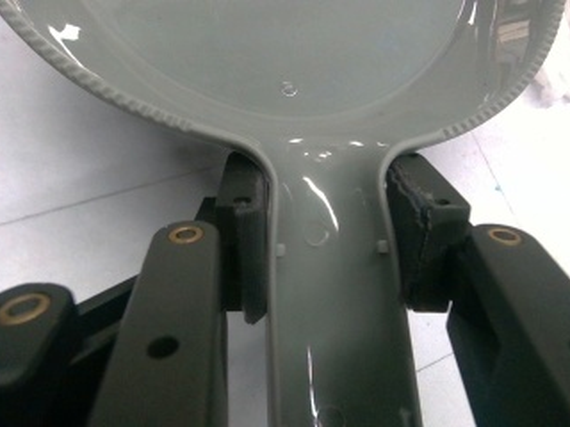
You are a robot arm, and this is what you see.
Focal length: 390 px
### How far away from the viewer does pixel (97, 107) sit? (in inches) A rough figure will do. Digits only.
5

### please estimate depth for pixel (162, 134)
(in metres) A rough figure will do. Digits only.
0.14

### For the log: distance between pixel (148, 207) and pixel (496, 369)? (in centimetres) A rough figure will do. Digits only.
11

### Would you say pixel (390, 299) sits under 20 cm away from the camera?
Yes

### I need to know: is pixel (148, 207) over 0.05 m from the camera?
Yes

